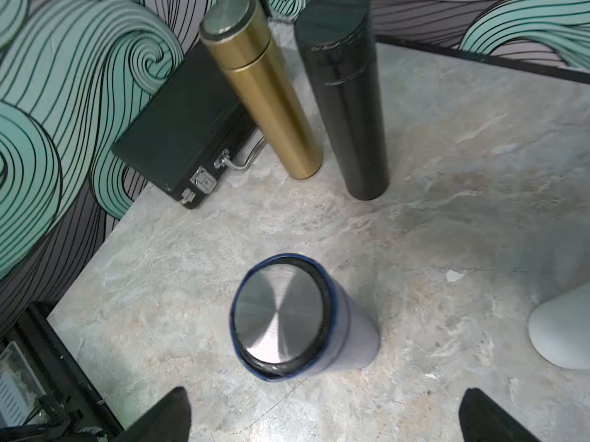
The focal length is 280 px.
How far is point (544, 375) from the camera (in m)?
0.288
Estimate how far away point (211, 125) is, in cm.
45.8
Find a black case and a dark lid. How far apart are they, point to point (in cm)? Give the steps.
Black case: pixel (193, 121), depth ≈ 47.3 cm
Dark lid: pixel (334, 35), depth ≈ 21.0 cm
Offset in the image plane ≈ 23.1 cm
Depth offset = 47.3 − 21.0 = 26.3 cm
Straight-line distance = √(offset in the image plane² + depth offset²) = √(23.1² + 26.3²) = 35.0 cm
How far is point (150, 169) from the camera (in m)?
0.465
